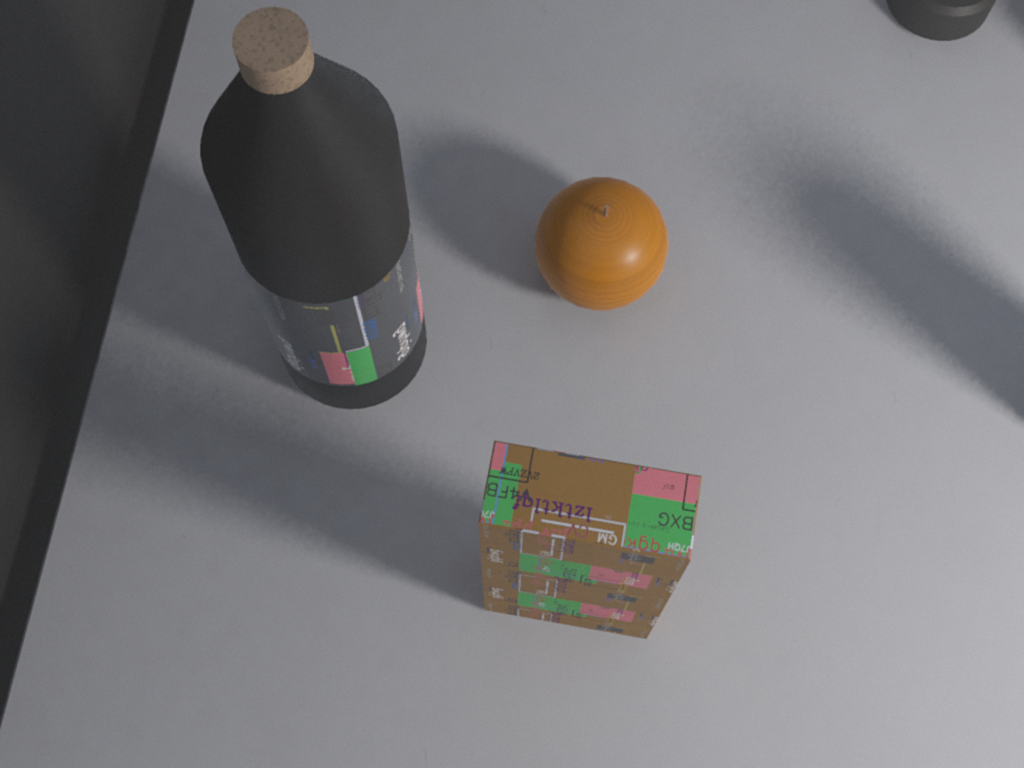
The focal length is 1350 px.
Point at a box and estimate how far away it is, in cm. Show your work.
Position in the image: (583, 538)
Edges: (478, 523), (690, 560)
Size in pixels = √((690 - 478)² + (560 - 523)²) = 215 px
Physical size ≈ 9.2 cm
Depth = focal length × physical size / size in pixels = 1350 × 9.2 / 215 = 57.8 cm
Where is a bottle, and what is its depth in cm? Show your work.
Position in the image: (318, 213)
Edges: (233, 242), (402, 171)
Size in pixels = √((402 - 233)² + (242 - 171)²) = 183 px
Physical size ≈ 8.6 cm
Depth = focal length × physical size / size in pixels = 1350 × 8.6 / 183 = 63.4 cm
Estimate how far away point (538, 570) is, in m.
0.644
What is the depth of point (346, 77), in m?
0.577
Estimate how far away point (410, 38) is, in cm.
89.5
